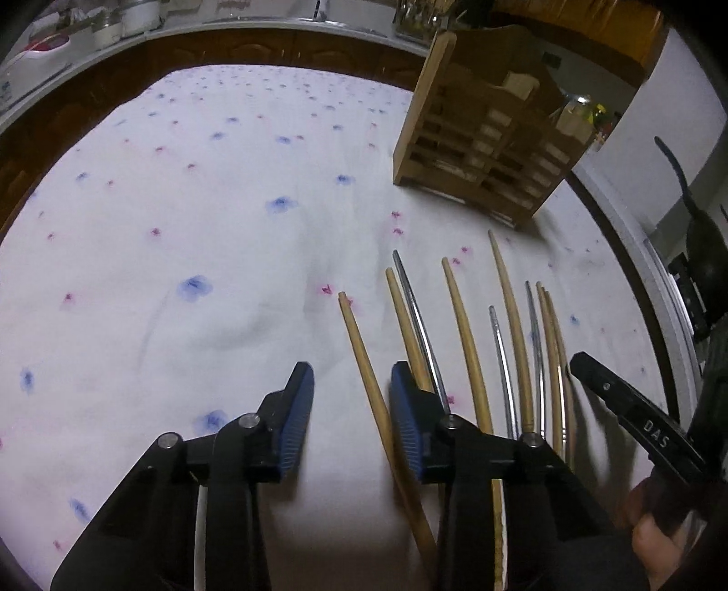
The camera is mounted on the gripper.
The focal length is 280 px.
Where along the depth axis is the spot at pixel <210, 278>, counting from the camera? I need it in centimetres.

Roughly 13.6 centimetres from the viewpoint.

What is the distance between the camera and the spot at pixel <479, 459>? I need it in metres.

The depth is 0.062 metres.

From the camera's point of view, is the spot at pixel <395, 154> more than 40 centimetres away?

No

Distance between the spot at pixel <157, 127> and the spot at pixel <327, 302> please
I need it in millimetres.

I'd say 266 millimetres.

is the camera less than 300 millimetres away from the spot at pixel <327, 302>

Yes

